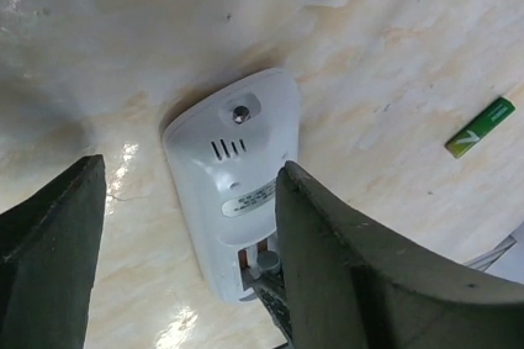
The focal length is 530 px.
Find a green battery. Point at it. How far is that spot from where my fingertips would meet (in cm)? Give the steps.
Where the fingertips would meet: pixel (186, 174), depth ≈ 14.9 cm
Green battery: pixel (495, 114), depth ≈ 30.4 cm
Forward = object depth − fingertip depth = 30.4 − 14.9 = 15.5 cm
Right of the fingertips ≈ 17.7 cm
Down from the fingertips ≈ -1.4 cm
Distance = √(forward² + right² + down²) = √(15.5² + 17.7² + (-1.4)²) = 23.6 cm
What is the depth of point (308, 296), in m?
0.10
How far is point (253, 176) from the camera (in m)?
0.17
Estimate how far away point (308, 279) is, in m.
0.10
